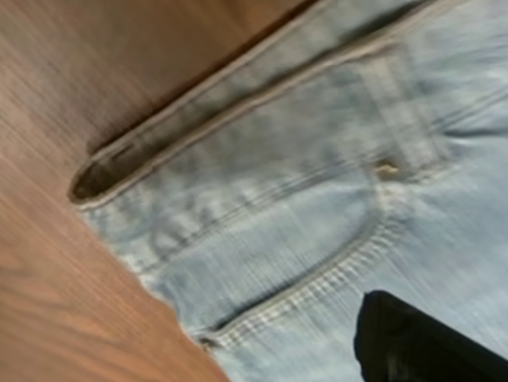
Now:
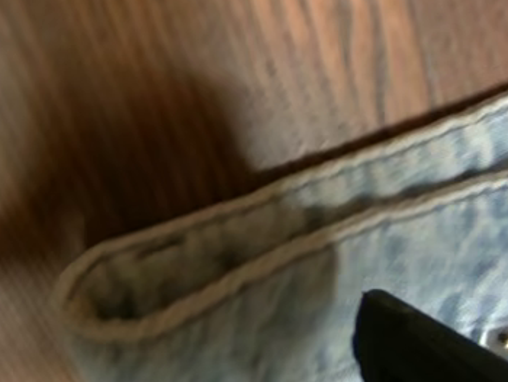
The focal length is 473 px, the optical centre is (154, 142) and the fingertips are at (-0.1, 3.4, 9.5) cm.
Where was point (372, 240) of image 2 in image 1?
[245, 121]
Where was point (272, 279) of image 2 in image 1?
[173, 160]
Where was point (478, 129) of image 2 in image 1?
[315, 23]
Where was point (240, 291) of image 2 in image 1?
[152, 170]
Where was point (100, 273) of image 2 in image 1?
[96, 171]
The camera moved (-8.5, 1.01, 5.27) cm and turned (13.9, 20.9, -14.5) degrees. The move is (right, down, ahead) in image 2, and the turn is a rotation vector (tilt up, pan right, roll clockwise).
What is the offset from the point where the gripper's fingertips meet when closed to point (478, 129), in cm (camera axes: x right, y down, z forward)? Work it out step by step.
In image 1: (315, 23)
Lens distortion: small
With the camera's turn undone = (315, 23) rotated by (-13.9, -20.9, 14.5) degrees = (144, 163)
Shift in x = 144 - 478 = -334 px
Pixels from centre = 144 - 154 = -10 px
Depth = (focal length * move right - pixels from centre * move ahead) / shift = (473 * (-8.5) - (-10) * 5.27) / (-334) = (-4020.5 - (-52.7)) / (-334) = -3967.8 / (-334) = 11.9 cm
Right of the camera = (x - centre x) * depth / focal length = (478 - 154) * 11.9 / 473 = 8.2 cm
Down from the camera = (y - centre y) * depth / focal length = (129 - 142) * 11.9 / 473 = -0.3 cm
Offset = (right, down, depth) - fingertips = (8.2, -0.3, 11.9) - (-0.1, 3.4, 9.5) = (8.3, -3.7, 2.4) cm
Would closing now pinch that exact spot? no
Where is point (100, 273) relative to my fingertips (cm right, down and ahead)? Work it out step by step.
In image 1: (96, 171)
Lens distortion: small
With the camera's turn undone = (96, 171) rotated by (-13.9, -20.9, 14.5) degrees = (-126, 259)
Shift in x = -126 - 100 = -226 px
Pixels from centre = -126 - 154 = -280 px
Depth = (focal length * move right - pixels from centre * move ahead) / shift = (473 * (-8.5) - (-280) * 5.27) / (-226) = (-4020.5 - (-1475.6)) / (-226) = -2544.9 / (-226) = 11.3 cm
Right of the camera = (x - centre x) * depth / focal length = (100 - 154) * 11.3 / 473 = -1.3 cm
Down from the camera = (y - centre y) * depth / focal length = (273 - 142) * 11.3 / 473 = 3.1 cm
Offset = (right, down, depth) - fingertips = (-1.3, 3.1, 11.3) - (-0.1, 3.4, 9.5) = (-1.2, -0.3, 1.8) cm
Would closing now pinch that exact spot? no
